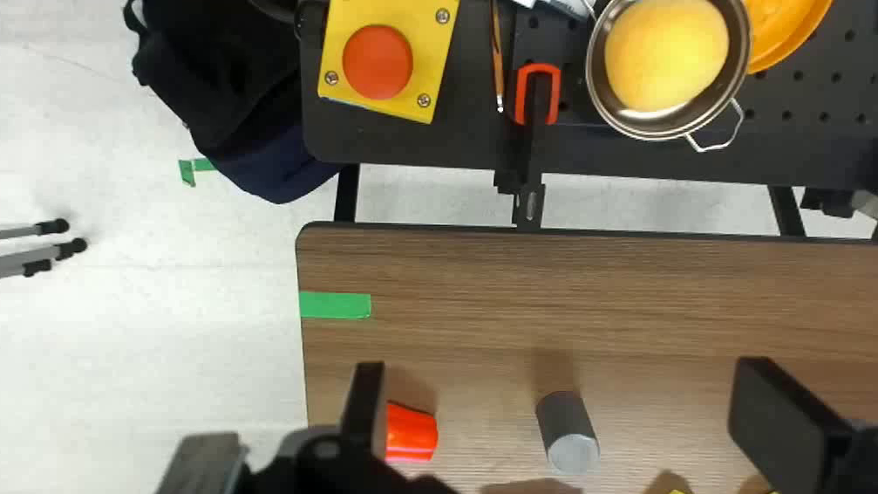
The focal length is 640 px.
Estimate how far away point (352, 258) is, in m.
0.533
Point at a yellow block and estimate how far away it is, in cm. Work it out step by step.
Pixel: (430, 40)
Endpoints: (325, 35), (445, 62)
Size in the image = √((445 - 325)² + (62 - 35)²) = 123 px
Real size ≈ 8.7 cm
Distance = focal length × real size / size in the image = 640 × 8.7 / 123 = 45.3 cm
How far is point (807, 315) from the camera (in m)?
0.550
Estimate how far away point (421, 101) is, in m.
0.474
